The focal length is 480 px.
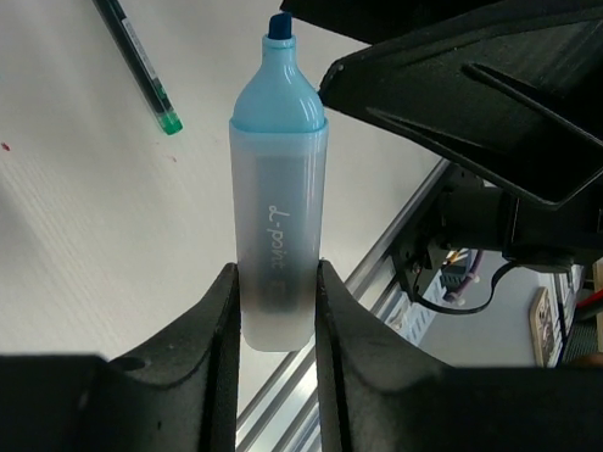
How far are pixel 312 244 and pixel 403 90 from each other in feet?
0.152

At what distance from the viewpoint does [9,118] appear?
19.0 cm

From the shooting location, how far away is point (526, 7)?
4.36 inches

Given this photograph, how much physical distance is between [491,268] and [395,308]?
0.844 feet

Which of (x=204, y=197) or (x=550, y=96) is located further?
(x=204, y=197)

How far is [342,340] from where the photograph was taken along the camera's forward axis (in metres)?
0.086

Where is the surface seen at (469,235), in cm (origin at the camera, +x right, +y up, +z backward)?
(15.9, -0.9, -45.9)

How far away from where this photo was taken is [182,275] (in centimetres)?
26.3

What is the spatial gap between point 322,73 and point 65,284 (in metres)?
0.224

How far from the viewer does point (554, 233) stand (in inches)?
15.55

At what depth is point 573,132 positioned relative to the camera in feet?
0.451

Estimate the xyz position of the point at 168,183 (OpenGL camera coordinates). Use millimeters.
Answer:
(-71, 23, -251)

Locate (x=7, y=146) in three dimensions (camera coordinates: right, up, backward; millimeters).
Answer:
(-121, 33, -190)

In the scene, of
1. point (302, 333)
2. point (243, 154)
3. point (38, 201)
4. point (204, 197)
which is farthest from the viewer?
point (204, 197)

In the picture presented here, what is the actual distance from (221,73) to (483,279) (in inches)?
18.33

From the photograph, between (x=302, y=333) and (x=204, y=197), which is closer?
(x=302, y=333)

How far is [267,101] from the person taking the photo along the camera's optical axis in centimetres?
10.5

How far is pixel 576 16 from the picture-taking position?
0.352ft

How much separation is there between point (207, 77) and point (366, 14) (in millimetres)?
131

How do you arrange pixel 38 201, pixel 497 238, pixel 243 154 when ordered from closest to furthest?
pixel 243 154 → pixel 38 201 → pixel 497 238

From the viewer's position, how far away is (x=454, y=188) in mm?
486

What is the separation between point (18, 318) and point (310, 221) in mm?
150

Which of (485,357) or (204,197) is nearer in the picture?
(204,197)
